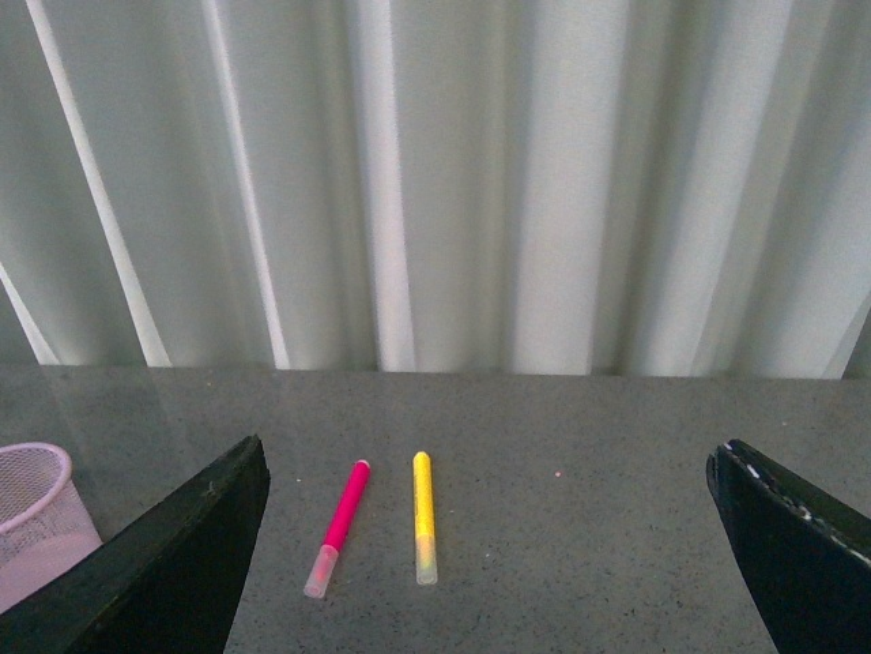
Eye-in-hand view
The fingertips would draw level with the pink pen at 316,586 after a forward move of 176 mm.
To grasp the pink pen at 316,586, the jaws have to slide left.
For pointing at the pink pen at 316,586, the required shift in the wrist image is down.
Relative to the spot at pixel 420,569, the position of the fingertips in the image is higher.
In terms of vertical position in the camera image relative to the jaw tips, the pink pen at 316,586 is further down.
